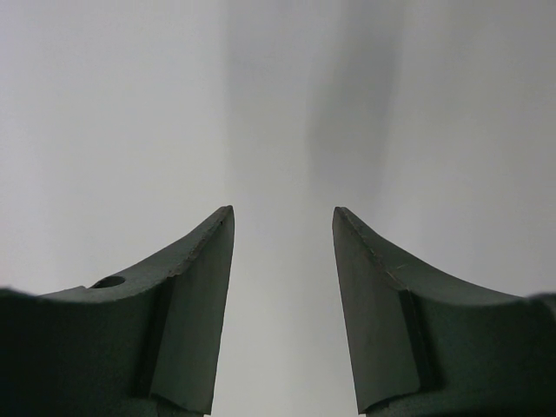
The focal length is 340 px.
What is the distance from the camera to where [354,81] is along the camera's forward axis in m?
0.207

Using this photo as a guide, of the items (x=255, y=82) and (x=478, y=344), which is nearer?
(x=478, y=344)

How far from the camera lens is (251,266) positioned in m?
0.259

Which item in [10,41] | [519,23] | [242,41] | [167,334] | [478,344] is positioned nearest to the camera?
[478,344]

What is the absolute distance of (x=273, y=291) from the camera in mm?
256

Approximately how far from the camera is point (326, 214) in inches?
9.04

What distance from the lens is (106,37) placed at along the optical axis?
26.2 cm

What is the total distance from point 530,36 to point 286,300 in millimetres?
215

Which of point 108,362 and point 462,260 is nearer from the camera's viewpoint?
point 108,362

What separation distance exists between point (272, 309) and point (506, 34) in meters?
0.224

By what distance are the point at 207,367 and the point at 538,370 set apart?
94 millimetres

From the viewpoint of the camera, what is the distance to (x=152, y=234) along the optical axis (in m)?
0.285

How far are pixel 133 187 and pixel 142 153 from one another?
1.23 inches

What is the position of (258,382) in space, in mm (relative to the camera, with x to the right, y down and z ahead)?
(-22, 142, 277)

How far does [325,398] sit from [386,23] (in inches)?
10.33

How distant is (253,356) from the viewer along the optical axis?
0.899 ft

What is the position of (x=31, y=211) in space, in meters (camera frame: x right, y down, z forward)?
(-0.254, 0.001, 0.335)

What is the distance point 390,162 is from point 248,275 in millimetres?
134

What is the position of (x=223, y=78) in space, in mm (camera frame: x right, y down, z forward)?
(-43, -92, 237)

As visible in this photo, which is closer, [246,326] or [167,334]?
[167,334]

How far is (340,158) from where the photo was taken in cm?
21.9

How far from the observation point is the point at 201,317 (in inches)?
3.93

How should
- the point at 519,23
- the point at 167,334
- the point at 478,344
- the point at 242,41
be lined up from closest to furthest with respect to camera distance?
the point at 478,344 → the point at 167,334 → the point at 519,23 → the point at 242,41
